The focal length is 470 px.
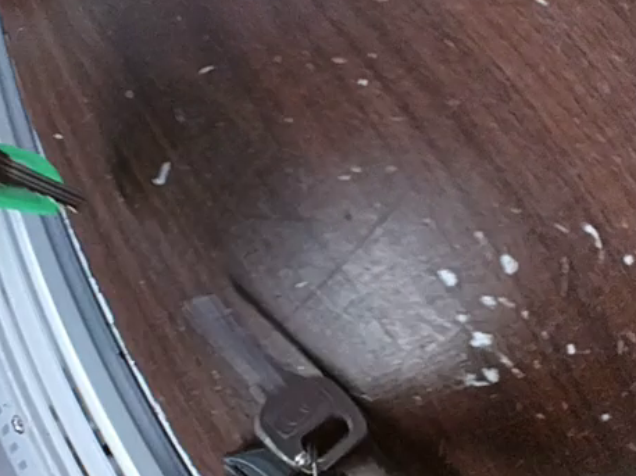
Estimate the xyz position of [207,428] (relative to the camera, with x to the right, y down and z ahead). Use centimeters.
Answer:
(-3.3, 5.8, 13.3)

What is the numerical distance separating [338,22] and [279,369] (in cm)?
8.7

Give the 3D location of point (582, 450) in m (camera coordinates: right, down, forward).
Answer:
(0.057, 0.046, 0.084)

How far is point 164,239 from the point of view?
0.442 feet

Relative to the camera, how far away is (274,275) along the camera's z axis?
0.384ft

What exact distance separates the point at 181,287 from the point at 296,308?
0.039 m

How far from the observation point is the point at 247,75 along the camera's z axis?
4.58 inches

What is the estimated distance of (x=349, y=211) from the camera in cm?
10.6

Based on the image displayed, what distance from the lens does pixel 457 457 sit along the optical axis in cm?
9.7

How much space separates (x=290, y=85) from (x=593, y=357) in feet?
0.301

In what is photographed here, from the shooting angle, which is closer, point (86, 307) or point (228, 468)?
point (228, 468)

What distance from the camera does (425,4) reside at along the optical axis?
9.3 cm

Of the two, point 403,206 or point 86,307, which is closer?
point 403,206

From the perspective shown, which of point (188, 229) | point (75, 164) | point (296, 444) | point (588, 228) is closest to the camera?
point (588, 228)

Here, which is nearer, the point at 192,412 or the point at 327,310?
the point at 327,310

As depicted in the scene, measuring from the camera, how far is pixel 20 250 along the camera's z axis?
0.599 ft

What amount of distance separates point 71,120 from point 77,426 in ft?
0.410

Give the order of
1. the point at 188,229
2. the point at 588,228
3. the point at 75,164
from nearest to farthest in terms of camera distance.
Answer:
the point at 588,228 < the point at 188,229 < the point at 75,164

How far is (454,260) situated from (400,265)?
0.012 metres

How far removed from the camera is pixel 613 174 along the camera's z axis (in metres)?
0.079

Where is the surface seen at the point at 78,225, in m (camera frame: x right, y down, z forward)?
(-0.087, -0.005, 0.156)

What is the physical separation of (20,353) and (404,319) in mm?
186

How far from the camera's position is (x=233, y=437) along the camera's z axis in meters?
0.129
